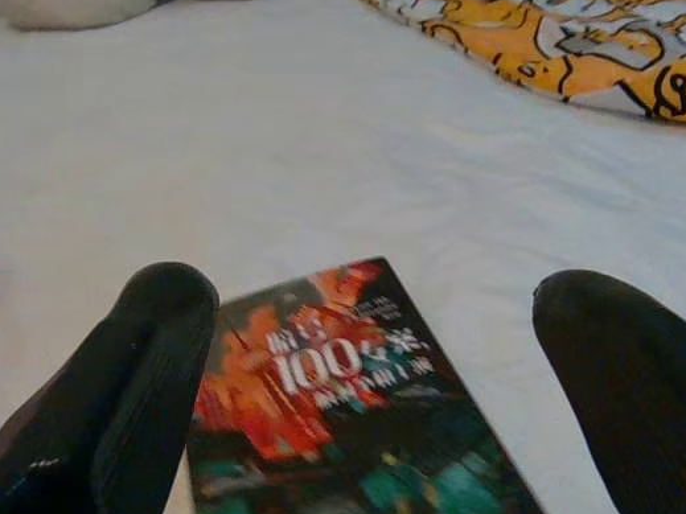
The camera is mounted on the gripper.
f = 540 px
**hey which is further back, the spot at (629, 73) or the book at (350, 465)**
Probably the spot at (629, 73).

**Which one's further back, the spot at (447, 52) or the spot at (275, 126)?**
The spot at (447, 52) is farther.

**Looking at this photo, what's the depth of the spot at (391, 93)?**
Close to 0.59 metres.

**Of the spot at (587, 11) and the spot at (524, 461), which sits deeper in the scene?**
The spot at (587, 11) is farther.

**Work out how far the spot at (524, 461) is from the book at (350, 465).**
0.08 metres

**How far is the spot at (457, 48) from where the picture was taken?**
Somewhere near 0.68 metres.

**dist the spot at (587, 11) to the spot at (447, 52)?**
Close to 0.23 metres.

